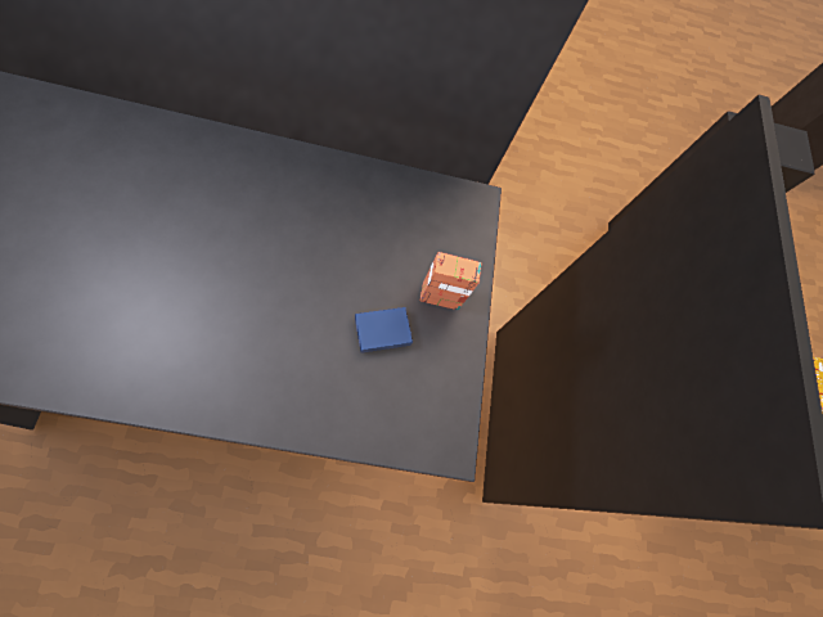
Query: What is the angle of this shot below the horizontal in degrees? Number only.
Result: 67
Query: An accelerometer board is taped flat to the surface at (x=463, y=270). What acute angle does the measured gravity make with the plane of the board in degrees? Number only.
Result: 90
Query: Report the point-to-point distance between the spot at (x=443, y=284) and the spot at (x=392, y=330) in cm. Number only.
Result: 12.9
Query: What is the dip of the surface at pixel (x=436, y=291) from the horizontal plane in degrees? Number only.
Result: 90
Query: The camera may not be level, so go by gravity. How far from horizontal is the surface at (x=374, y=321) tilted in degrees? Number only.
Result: 0
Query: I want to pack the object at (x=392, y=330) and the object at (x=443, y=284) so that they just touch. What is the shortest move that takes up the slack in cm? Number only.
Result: 3.9
